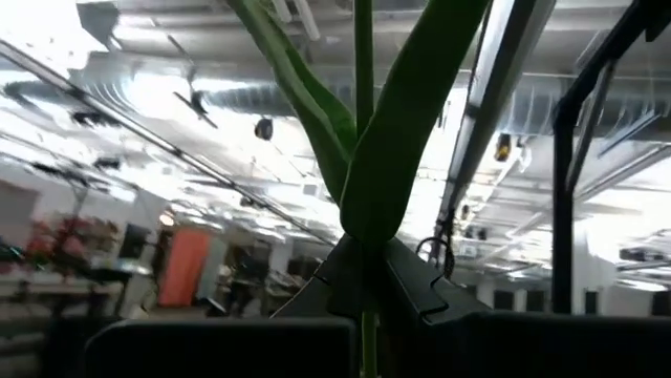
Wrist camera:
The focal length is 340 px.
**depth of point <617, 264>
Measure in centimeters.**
About 400 centimeters.

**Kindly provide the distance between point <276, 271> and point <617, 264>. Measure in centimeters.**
It's about 470 centimeters.

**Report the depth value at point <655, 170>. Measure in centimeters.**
Somewhere near 313 centimeters.

